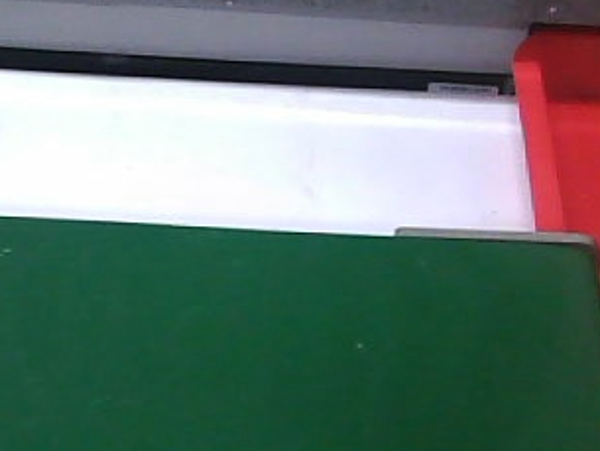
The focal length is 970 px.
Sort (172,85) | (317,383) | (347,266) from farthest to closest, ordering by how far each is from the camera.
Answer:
(172,85), (347,266), (317,383)

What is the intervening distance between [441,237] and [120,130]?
21.2 centimetres

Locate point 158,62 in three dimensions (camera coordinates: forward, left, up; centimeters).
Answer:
(56.2, 8.2, 9.4)

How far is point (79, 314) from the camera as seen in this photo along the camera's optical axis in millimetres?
352

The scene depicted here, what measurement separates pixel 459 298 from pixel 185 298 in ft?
0.334

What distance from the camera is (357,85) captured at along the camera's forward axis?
56.1 cm

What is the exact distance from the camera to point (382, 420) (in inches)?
12.98

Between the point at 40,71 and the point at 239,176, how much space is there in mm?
143

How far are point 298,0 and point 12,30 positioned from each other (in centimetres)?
16.6

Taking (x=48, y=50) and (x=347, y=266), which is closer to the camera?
(x=347, y=266)

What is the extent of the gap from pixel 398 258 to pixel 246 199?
0.133 meters

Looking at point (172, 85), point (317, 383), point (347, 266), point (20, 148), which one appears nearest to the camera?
point (317, 383)

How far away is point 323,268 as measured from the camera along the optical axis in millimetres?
372

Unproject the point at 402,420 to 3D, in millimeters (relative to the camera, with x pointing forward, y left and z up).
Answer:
(330, -35, -66)

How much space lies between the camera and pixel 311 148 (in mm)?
519

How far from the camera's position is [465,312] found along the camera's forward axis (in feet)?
1.188

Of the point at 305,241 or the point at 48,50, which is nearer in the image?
the point at 305,241

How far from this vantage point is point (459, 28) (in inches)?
20.65

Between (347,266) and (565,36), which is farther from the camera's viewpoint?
(565,36)

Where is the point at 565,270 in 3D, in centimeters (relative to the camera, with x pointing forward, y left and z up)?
(37.7, -9.9, -1.8)

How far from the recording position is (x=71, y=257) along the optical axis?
0.370m

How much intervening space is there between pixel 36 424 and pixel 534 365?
0.573ft

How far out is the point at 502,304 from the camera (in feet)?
1.199
